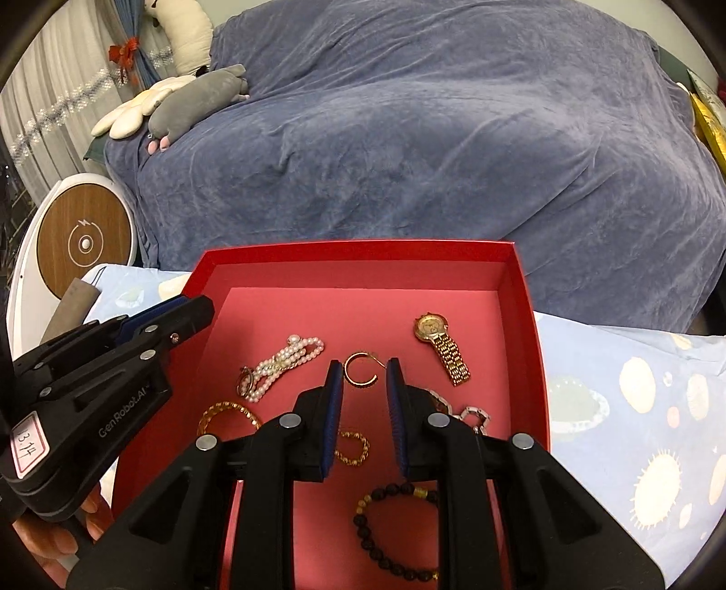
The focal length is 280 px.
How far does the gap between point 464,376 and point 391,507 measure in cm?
9.0

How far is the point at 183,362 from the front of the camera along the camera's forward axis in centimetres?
18.2

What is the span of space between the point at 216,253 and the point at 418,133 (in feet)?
1.472

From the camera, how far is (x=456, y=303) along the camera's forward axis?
0.642 ft

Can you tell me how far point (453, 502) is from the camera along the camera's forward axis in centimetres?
4.5

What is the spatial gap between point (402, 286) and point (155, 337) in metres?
0.166

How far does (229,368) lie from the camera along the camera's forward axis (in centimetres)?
19.2

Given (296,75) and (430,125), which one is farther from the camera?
(296,75)

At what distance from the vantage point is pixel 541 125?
15.85 inches

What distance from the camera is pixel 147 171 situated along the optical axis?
0.705 metres

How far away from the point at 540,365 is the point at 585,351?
9.0 centimetres

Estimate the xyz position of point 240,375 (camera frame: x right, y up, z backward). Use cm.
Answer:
(-9.0, -5.9, -18.5)

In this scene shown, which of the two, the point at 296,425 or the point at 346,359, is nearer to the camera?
the point at 296,425

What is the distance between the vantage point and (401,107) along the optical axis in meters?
0.482

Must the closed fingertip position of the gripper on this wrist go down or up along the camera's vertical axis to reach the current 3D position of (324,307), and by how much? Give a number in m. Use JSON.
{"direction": "up", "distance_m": 0.027}

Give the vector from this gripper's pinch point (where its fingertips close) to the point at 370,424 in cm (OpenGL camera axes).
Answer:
(0.3, -4.2, -2.7)

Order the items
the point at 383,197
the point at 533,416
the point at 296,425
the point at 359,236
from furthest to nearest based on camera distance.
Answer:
the point at 359,236 → the point at 383,197 → the point at 533,416 → the point at 296,425

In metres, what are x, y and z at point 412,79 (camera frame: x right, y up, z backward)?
(0.137, 0.600, -0.602)

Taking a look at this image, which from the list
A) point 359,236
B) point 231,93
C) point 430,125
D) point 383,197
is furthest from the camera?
point 231,93

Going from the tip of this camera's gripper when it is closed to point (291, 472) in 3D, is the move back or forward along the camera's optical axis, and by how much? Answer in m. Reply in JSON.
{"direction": "back", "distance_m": 0.068}

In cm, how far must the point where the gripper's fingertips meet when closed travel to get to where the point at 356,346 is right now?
6.0

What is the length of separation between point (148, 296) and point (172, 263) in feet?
2.750

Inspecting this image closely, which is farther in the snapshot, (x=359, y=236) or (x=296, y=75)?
(x=296, y=75)

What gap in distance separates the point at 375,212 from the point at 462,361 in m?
0.497

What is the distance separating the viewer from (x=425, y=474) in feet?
0.206

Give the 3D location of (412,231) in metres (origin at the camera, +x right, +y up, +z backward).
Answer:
(0.107, 0.139, -0.595)

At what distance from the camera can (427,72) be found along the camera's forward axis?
0.607 metres
